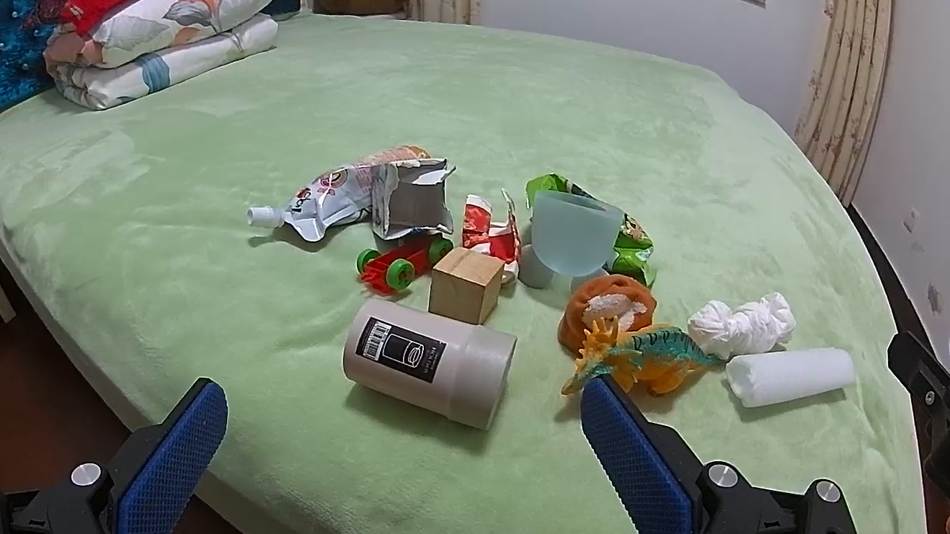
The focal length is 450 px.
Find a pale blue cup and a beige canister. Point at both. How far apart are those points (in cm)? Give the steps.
Pale blue cup: at (570, 233), depth ~ 28.1 cm
Beige canister: at (427, 362), depth ~ 20.5 cm
Gap in the image plane ~ 12.0 cm
Depth gap = 28.1 - 20.5 = 7.6 cm
Straight-line distance = sqrt(gap in the image plane**2 + depth gap**2) = sqrt(12.0**2 + 7.6**2) = 14.2 cm
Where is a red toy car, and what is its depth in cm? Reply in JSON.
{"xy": [403, 256], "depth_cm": 32.2}
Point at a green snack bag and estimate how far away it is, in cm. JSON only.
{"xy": [635, 243], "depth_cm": 27.8}
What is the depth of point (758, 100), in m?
1.631
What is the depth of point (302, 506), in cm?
21.2
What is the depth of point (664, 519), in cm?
6.5
